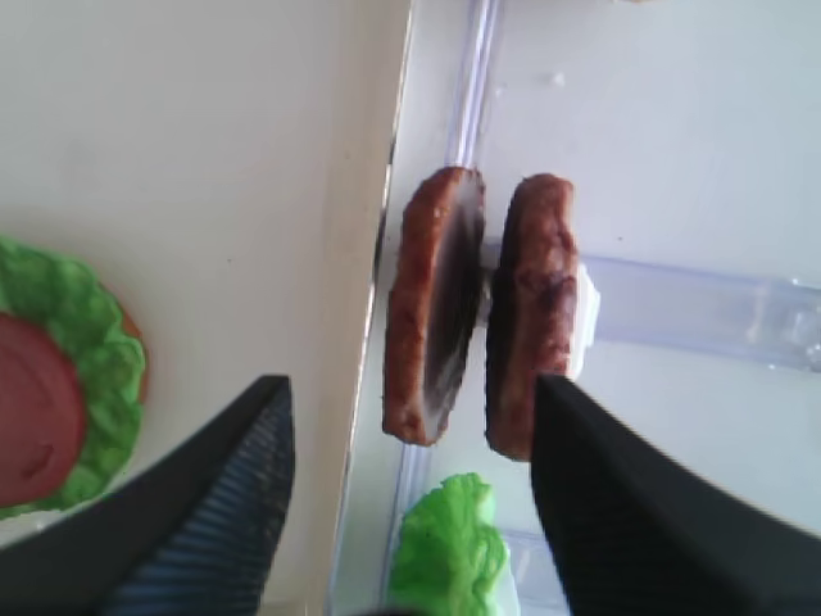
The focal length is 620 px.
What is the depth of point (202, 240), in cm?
25.5
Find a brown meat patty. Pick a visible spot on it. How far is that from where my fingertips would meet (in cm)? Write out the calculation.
Where the fingertips would meet: pixel (411, 416), depth ≈ 12.2 cm
Brown meat patty: pixel (438, 288), depth ≈ 17.3 cm
Forward = object depth - fingertip depth = 17.3 - 12.2 = 5.1 cm
Right of the fingertips ≈ 0.7 cm
Down from the fingertips ≈ -2.5 cm
Distance = √(forward² + right² + down²) = √(5.1² + 0.7² + (-2.5)²) = 5.7 cm
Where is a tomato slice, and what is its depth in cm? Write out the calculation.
Location: (41, 394)
Opposite edges: (43, 331), (43, 497)
Size in the image = 497 - 331 = 166 px
True size ≈ 6.7 cm
Distance from the camera = focal length · true size / size in the image = 620 · 6.7 / 166 = 25.0 cm
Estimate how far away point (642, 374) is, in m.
0.258
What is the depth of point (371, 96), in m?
0.242
